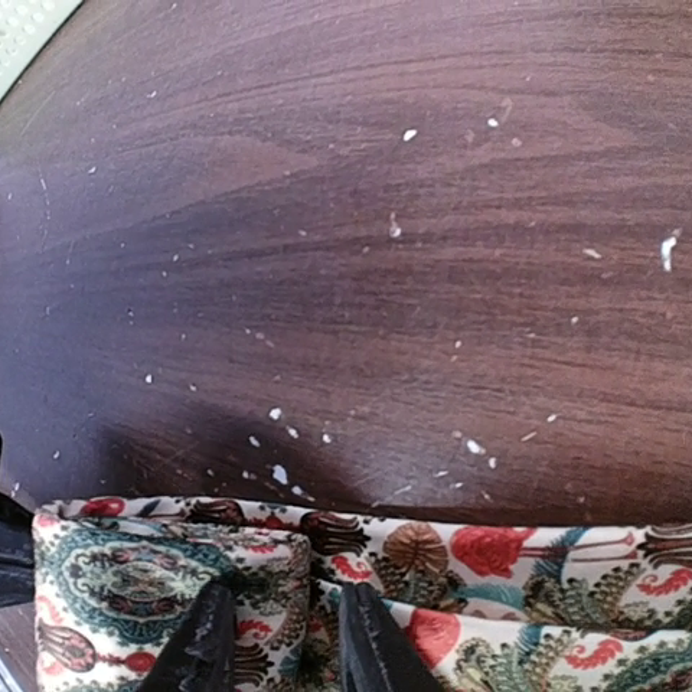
1. The cloth @ (x=622, y=609) — depth? Answer in cm.
6.5 centimetres.
2. Left or right: where is the cloth @ (x=622, y=609) relative to the jaws?
Right.
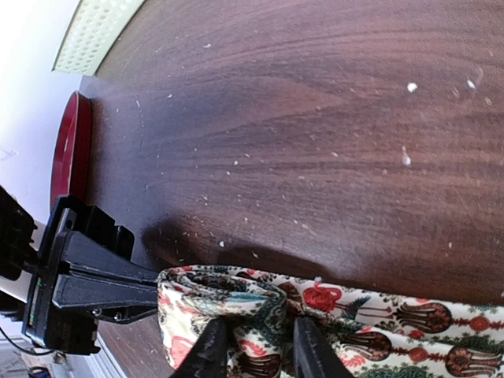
3. The red round plate @ (x=79, y=104) — depth? Answer in cm.
33.2 centimetres.
4. Left or right: where is the red round plate @ (x=79, y=104) relative to the jaws?
Left.
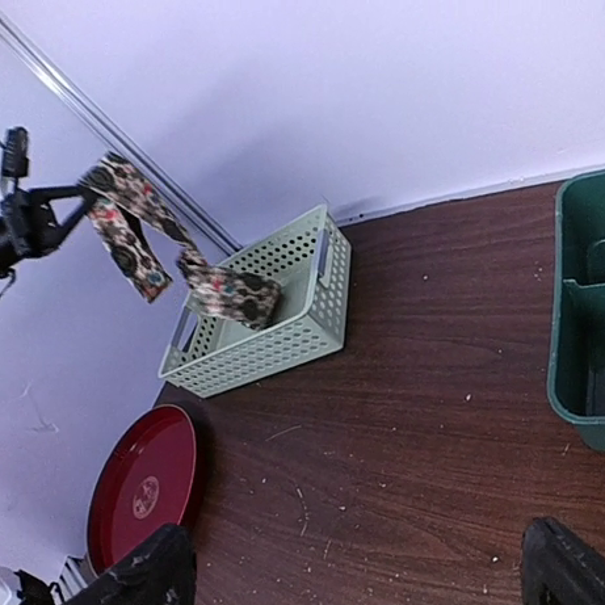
5. The dark green tray @ (x=604, y=301) — depth? Answer in cm.
31.0 centimetres.
6. Left or right: where is the dark green tray @ (x=604, y=301) relative to the jaws?
Right.
